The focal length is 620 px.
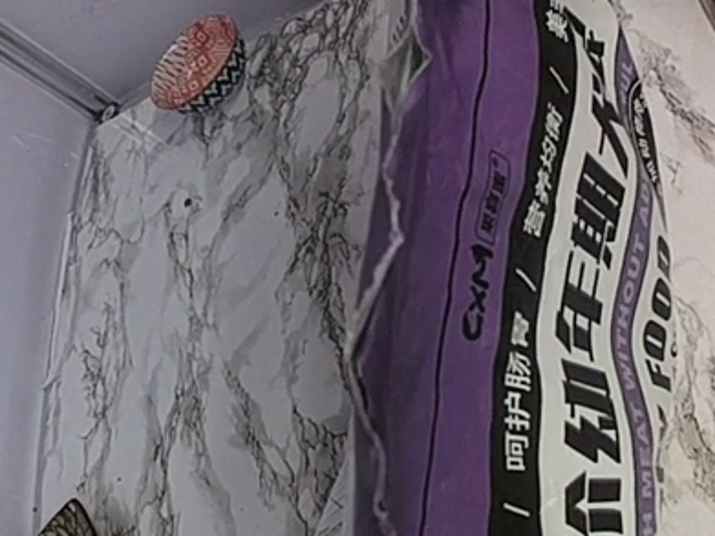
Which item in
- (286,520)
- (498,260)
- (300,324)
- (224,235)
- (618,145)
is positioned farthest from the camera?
(224,235)

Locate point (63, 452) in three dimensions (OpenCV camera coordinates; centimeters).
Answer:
(-30.9, 19.3, 57.7)

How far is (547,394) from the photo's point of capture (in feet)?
0.44

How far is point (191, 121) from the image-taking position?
25.40 inches

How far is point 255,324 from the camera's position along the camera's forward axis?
0.50m

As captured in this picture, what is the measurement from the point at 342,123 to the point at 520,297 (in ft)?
1.37

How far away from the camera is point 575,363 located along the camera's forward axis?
146 millimetres

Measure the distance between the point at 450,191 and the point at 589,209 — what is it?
60 millimetres

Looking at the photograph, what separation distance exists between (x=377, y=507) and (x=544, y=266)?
7.4 centimetres

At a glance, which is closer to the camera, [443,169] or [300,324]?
[443,169]

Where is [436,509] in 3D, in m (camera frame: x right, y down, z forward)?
(0.014, 0.042, 0.102)

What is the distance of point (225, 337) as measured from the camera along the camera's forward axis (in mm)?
509

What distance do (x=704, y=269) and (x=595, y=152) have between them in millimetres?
228

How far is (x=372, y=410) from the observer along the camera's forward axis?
0.10 m

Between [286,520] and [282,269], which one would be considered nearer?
[286,520]

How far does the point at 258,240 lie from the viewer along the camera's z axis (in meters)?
0.53

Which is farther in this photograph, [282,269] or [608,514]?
[282,269]

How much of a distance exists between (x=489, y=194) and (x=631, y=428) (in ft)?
0.28

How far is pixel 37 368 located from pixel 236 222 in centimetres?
32.1

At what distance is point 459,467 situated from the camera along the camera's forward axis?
0.357 ft

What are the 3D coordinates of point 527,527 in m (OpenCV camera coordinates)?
(0.036, 0.054, 0.118)

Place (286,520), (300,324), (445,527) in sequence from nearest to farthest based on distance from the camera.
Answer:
1. (445,527)
2. (286,520)
3. (300,324)

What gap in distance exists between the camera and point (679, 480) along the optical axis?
0.30 m
